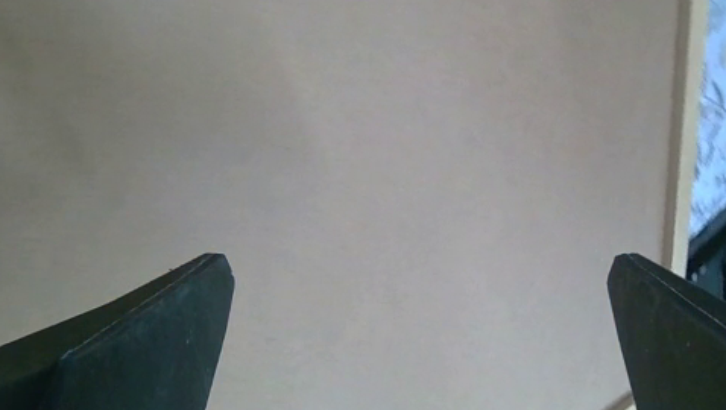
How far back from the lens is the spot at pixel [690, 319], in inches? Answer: 4.0 inches.
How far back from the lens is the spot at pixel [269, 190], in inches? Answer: 8.7 inches.
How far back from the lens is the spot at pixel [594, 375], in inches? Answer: 14.1 inches.
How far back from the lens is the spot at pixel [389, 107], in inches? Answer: 9.1 inches.
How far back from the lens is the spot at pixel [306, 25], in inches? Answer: 8.0 inches.
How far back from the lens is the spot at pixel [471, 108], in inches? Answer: 9.9 inches.
